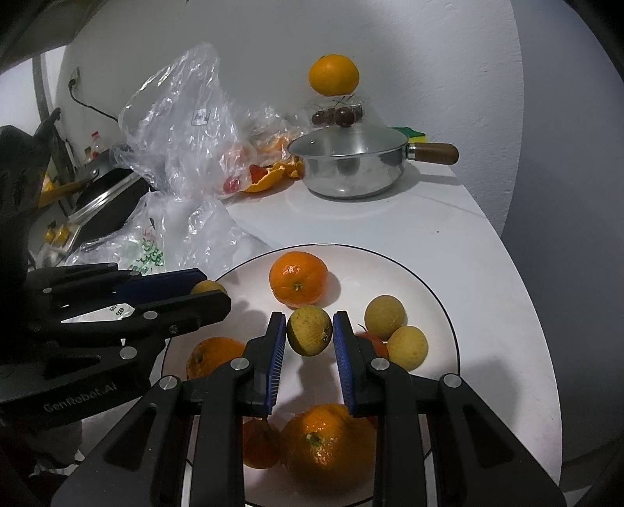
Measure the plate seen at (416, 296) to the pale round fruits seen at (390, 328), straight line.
About 0.028 meters

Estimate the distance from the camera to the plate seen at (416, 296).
About 0.139 meters

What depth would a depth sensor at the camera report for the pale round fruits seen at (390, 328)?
About 0.130 meters

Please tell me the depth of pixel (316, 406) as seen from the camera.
About 0.094 meters

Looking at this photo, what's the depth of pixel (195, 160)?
About 0.323 meters

